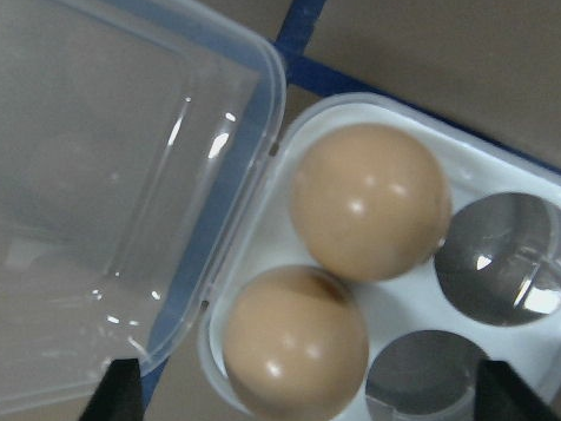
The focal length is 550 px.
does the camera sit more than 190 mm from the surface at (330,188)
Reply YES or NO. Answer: NO
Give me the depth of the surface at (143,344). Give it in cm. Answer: approx. 21.1 cm
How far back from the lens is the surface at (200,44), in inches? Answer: approx. 7.4 in
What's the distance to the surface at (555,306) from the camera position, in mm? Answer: approx. 163 mm
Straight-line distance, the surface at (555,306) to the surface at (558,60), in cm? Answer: approx. 7.9 cm
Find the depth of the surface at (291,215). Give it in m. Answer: approx. 0.150 m
